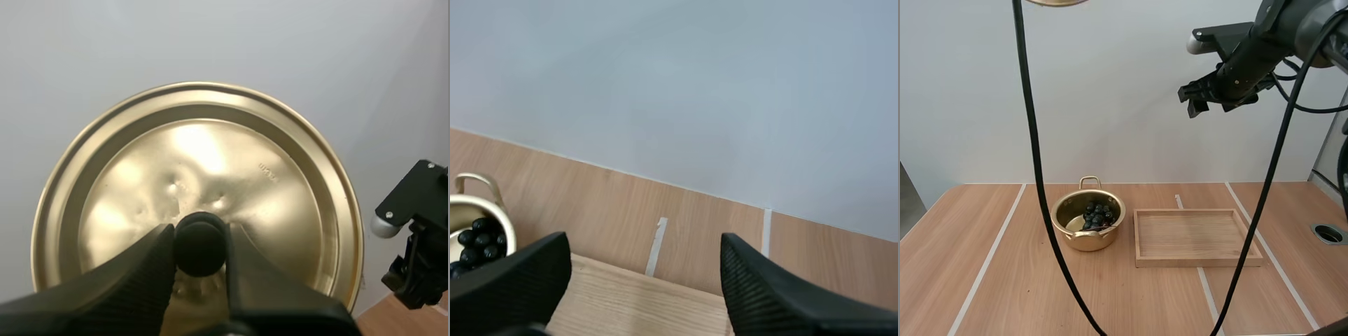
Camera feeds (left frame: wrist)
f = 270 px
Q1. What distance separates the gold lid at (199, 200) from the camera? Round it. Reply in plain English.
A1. Measured from the camera, the gold lid at (199, 200) is 6 inches away.

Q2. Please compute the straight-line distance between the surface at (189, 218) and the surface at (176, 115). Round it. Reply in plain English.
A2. Straight-line distance, the surface at (189, 218) to the surface at (176, 115): 2 inches.

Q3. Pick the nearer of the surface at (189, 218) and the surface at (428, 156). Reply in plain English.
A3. Of the surface at (189, 218) and the surface at (428, 156), the shallower in depth is the surface at (189, 218).

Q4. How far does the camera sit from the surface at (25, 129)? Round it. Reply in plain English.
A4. The surface at (25, 129) lies at roughly 14 inches from the camera.

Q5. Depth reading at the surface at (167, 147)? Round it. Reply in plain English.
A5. The distance between the camera and the surface at (167, 147) comes out to 6 inches.

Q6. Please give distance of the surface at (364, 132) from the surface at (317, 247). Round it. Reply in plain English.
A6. Between the surface at (364, 132) and the surface at (317, 247), the distance is 18 inches.

